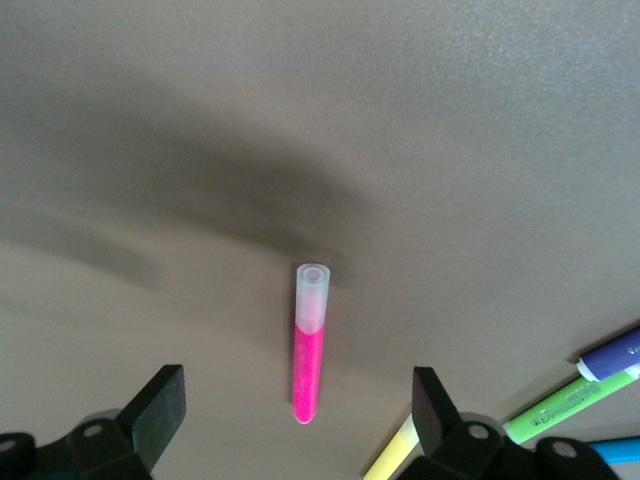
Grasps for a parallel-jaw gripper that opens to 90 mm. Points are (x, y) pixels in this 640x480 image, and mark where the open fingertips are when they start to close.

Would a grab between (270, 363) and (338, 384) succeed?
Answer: Yes

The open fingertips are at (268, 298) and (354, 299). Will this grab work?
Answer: No

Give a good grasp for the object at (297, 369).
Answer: [[275, 351], [340, 352]]

